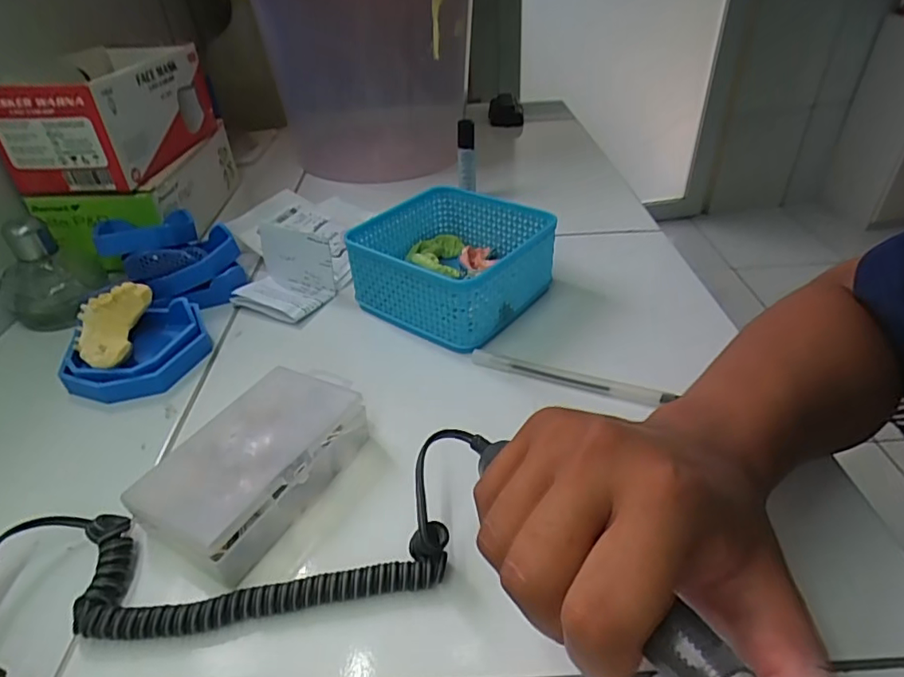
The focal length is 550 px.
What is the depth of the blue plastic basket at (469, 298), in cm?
45.0
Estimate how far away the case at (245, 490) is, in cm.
30.9
